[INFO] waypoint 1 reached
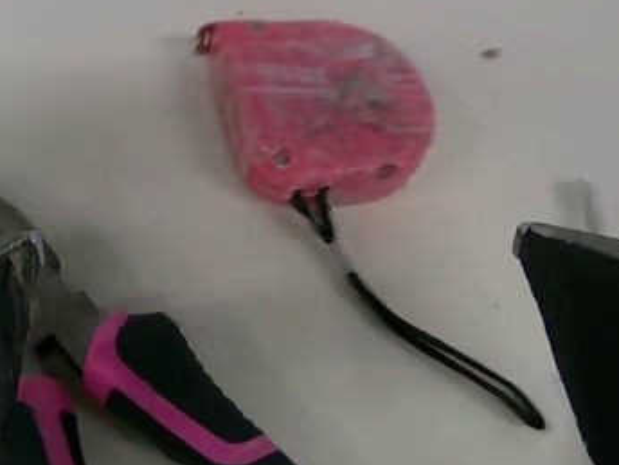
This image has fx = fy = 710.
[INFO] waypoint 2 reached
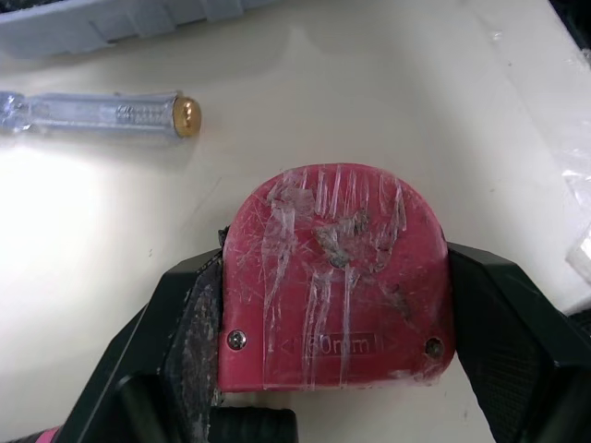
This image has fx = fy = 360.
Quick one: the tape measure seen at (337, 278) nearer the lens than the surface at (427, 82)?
yes

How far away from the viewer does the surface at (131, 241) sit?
about 10.6 cm

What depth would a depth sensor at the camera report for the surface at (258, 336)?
about 8.3 cm

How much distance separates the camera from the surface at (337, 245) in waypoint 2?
about 8.7 cm

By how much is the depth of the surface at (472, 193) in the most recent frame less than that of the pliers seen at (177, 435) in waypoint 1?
2.7 cm

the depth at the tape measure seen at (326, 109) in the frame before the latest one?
about 18.6 cm

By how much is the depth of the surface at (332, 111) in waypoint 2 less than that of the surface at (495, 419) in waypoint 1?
4.6 cm

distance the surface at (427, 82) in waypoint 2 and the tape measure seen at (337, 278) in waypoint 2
about 7.9 cm

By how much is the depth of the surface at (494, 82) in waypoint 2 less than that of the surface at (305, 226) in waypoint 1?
5.9 cm

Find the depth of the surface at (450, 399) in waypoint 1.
about 16.5 cm

